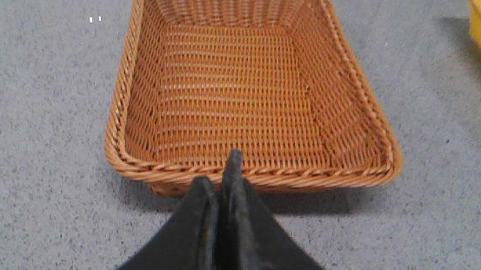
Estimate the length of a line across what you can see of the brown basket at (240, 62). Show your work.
Physical size ≈ 24.2 cm
Opposite edges: (116, 84), (368, 84)
Apparent size = 368 - 116 = 252 px
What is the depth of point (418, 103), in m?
0.516
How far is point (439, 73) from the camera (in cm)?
56.7
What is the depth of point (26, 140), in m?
0.415
